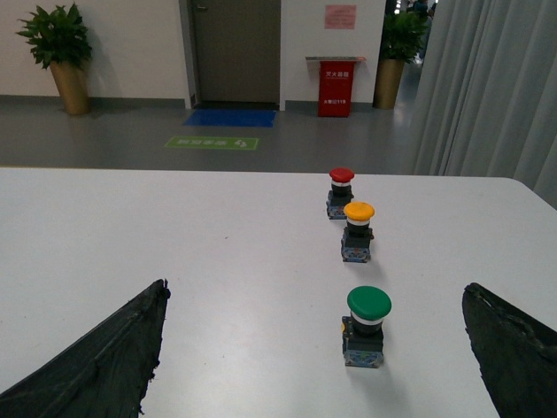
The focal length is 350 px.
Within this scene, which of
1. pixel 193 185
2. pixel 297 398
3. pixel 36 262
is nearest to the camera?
pixel 297 398

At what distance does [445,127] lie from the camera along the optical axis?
5.105 ft

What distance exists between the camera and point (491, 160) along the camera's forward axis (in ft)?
4.037

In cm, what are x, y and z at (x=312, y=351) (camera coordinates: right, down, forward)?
(3.3, 14.0, 34.5)

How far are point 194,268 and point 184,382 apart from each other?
0.532 ft

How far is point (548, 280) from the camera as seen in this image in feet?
1.445

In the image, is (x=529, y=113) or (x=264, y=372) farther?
(x=529, y=113)

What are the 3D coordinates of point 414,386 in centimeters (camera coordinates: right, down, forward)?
(12.2, 15.9, 31.1)

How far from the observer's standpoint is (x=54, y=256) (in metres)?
0.476

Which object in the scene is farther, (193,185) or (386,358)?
(193,185)

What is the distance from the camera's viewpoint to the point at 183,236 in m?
0.519

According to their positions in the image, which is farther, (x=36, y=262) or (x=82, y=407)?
(x=36, y=262)

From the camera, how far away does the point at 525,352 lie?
0.246ft

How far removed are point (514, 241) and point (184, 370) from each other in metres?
0.485

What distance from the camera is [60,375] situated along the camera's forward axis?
2.53 inches

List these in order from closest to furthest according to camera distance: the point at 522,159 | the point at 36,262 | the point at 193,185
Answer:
1. the point at 36,262
2. the point at 193,185
3. the point at 522,159

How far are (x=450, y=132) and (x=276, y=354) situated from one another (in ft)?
4.866

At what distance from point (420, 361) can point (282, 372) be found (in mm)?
133

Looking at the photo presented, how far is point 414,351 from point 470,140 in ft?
4.053

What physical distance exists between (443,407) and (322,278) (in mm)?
187

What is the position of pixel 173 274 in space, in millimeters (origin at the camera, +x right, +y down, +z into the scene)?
(-133, 84, 446)

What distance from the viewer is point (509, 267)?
462 mm

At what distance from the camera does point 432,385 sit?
312 millimetres
